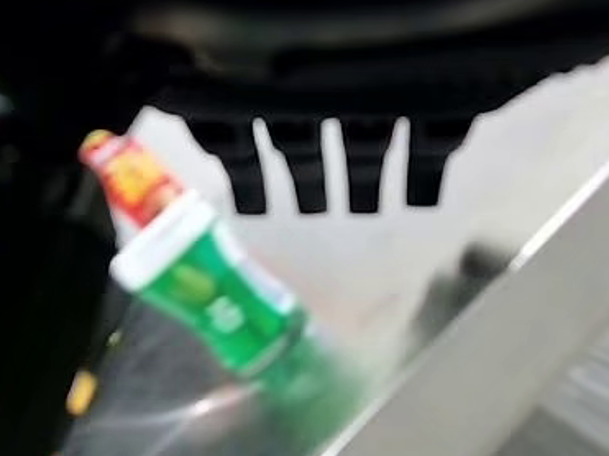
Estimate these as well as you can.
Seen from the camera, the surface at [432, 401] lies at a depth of 16.3cm.
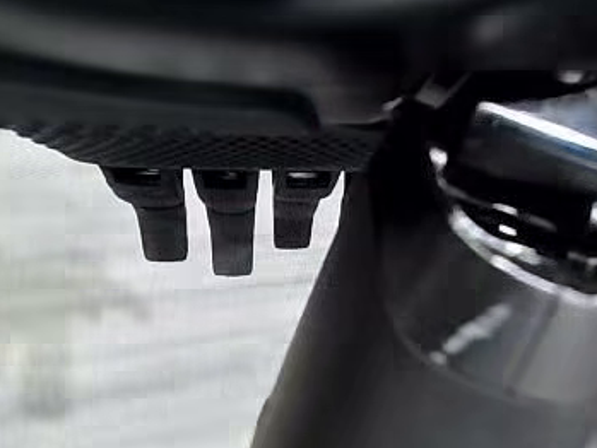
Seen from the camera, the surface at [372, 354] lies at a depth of 8.6cm.
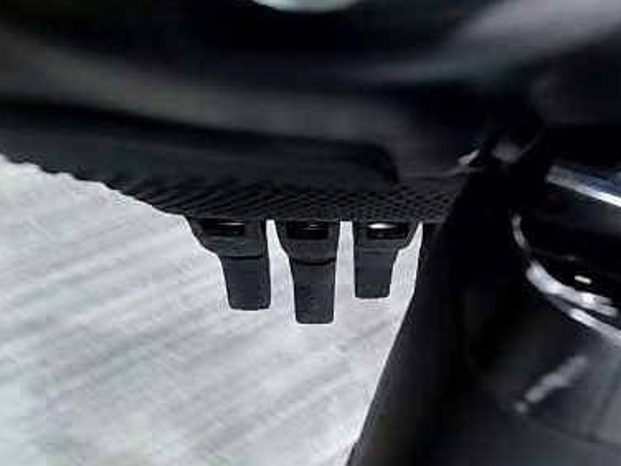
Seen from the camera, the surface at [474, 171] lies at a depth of 7.6cm.
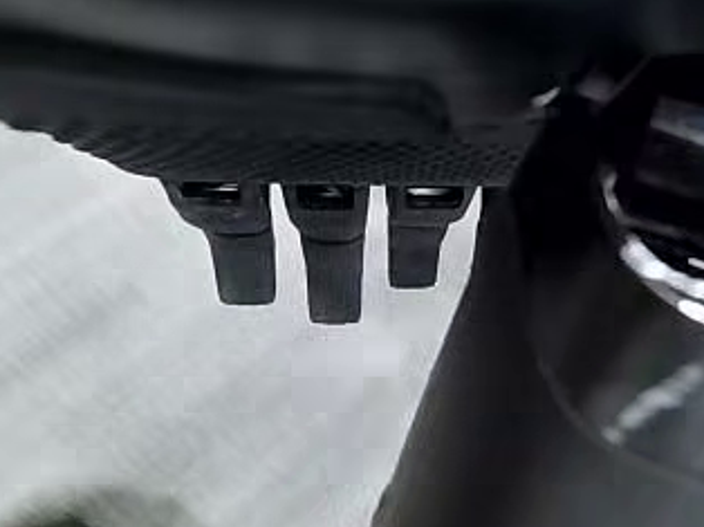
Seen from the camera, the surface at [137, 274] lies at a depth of 62.3cm.
